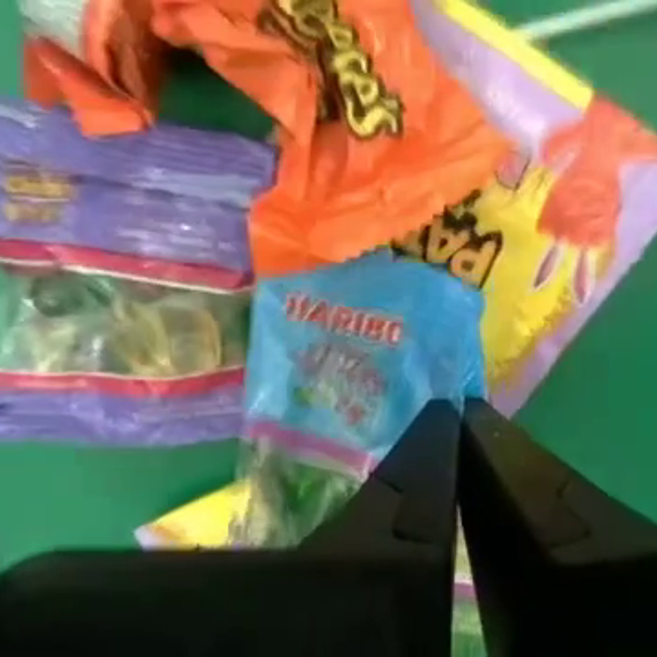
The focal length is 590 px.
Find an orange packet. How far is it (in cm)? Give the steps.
Position in the image: (93, 62)
Edges: (24, 68), (161, 68)
Apparent span = 161 - 24 = 137 px
True span ≈ 2.6 cm
Depth = focal length * true span / apparent span = 590 * 2.6 / 137 = 11.2 cm
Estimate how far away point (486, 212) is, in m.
0.122
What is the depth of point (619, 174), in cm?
12.0
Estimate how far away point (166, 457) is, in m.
0.155
